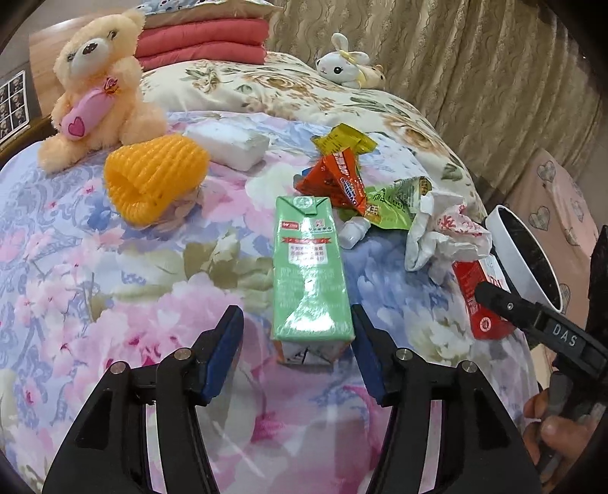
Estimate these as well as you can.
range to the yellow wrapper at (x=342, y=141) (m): 0.230
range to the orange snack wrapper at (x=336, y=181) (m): 0.181
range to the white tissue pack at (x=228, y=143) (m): 0.203
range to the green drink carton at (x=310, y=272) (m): 0.105
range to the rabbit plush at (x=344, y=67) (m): 0.580
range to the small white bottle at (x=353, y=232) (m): 0.174
